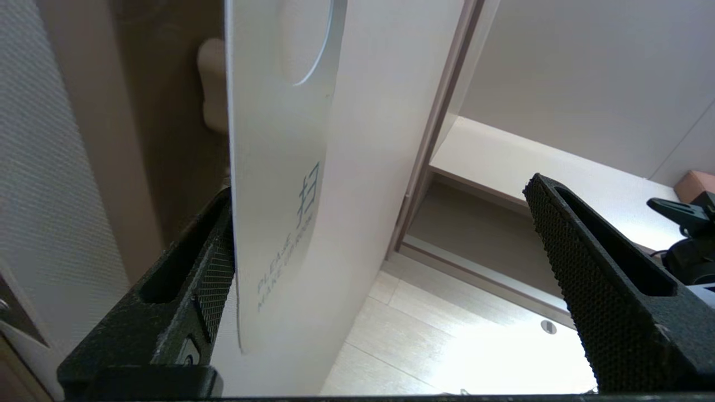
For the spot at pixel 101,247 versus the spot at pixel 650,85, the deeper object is the spot at pixel 650,85.
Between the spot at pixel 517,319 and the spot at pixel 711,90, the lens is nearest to the spot at pixel 711,90.
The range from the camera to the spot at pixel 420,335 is 113.9 cm.
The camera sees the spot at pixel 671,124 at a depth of 109.4 cm.
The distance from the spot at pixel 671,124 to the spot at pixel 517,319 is 79.0 cm.
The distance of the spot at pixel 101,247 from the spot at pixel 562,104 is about 134.0 cm.
